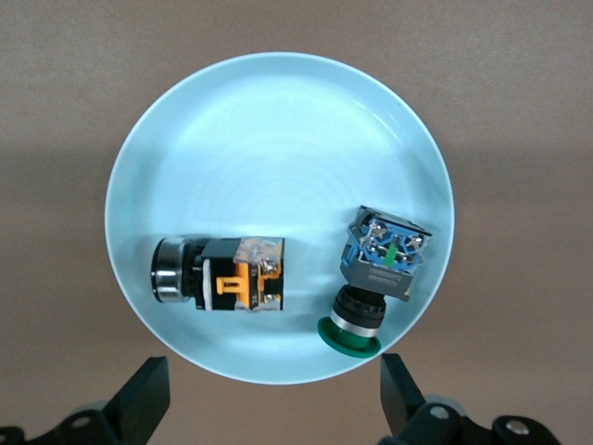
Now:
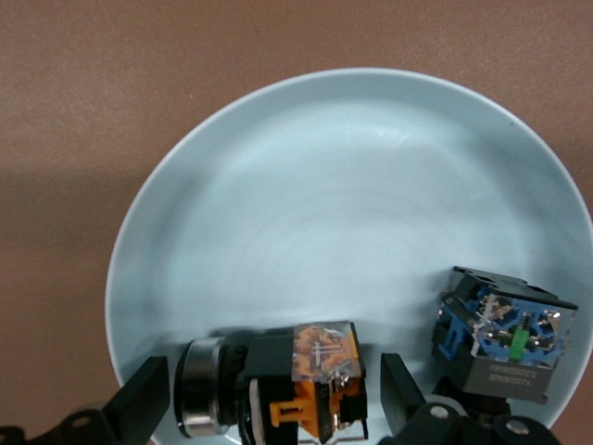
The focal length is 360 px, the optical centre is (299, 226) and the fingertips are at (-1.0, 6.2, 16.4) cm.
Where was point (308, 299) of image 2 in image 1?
[253, 219]
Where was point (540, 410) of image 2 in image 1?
[404, 306]
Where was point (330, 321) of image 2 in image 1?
[268, 236]
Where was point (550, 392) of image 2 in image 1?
[412, 294]
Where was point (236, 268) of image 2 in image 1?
[202, 191]
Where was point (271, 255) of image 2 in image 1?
[228, 183]
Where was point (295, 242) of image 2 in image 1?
[246, 175]
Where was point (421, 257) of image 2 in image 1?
[338, 196]
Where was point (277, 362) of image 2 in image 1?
[225, 252]
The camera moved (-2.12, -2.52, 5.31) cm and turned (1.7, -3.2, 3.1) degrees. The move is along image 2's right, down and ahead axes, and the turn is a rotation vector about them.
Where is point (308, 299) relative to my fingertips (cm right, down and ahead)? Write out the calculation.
Same point in image 1: (253, 219)
Lens distortion: small
With the camera's turn undone = (253, 219) rotated by (-1.7, 3.2, -3.1) degrees = (273, 232)
Shift in y = 232 - 299 = -67 px
Pixels from centre = 232 - 226 = 6 px
Depth = (focal length × move down - pixels from centre × move ahead) / shift = (360 × (-2.52) - 6 × 5.31) / (-67) = (-907.2 - 31.86) / (-67) = -939.06 / (-67) = 14.0 cm
Right of the camera = (x - centre x) × depth / focal length = (308 - 299) × 14.0 / 360 = 0.3 cm
Down from the camera = (y - centre y) × depth / focal length = (299 - 226) × 14.0 / 360 = 2.8 cm
From the fingertips = (right, down, depth) - fingertips = (0.3, 2.8, 14.0) - (-1.0, 6.2, 16.4) = (1.3, -3.4, -2.4) cm
Would the fingertips close on that exact spot? no
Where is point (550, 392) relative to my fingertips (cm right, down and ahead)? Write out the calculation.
Same point in image 1: (412, 294)
Lens distortion: small
With the camera's turn undone = (412, 294) rotated by (-1.7, 3.2, -3.1) degrees = (439, 300)
Shift in x = 439 - 550 = -111 px
Pixels from centre = 439 - 299 = 140 px
Depth = (focal length × move right - pixels from centre × move ahead) / shift = (360 × (-2.12) - 140 × 5.31) / (-111) = (-763.2 - 743.4) / (-111) = -1506.6 / (-111) = 13.6 cm
Right of the camera = (x - centre x) × depth / focal length = (550 - 299) × 13.6 / 360 = 9.5 cm
Down from the camera = (y - centre y) × depth / focal length = (392 - 226) × 13.6 / 360 = 6.3 cm
From the fingertips = (right, down, depth) - fingertips = (9.5, 6.3, 13.6) - (-1.0, 6.2, 16.4) = (10.5, 0.1, -2.8) cm
Would the fingertips close on that exact spot? no
